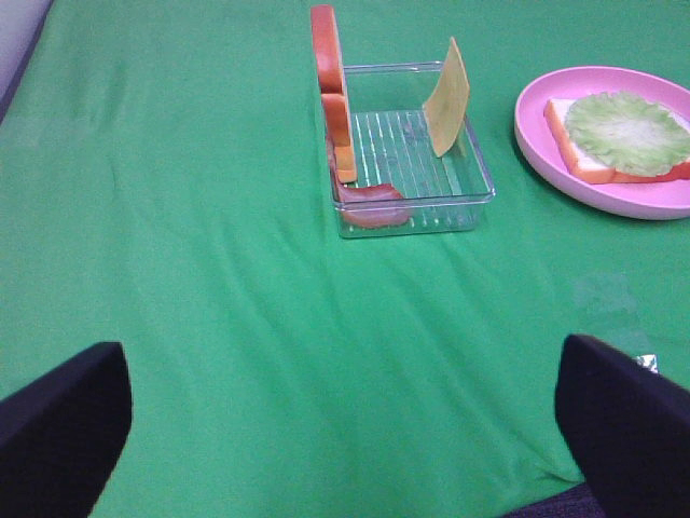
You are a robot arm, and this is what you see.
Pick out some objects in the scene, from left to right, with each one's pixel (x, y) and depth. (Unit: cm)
orange bread slice: [326, 43], 41.9 cm
clear plastic container: [392, 144], 53.9 cm
yellow cheese slice: [444, 111], 52.6 cm
orange bread slice: [580, 164], 48.7 cm
sandwich: [604, 137], 50.4 cm
pink plate: [657, 201], 48.2 cm

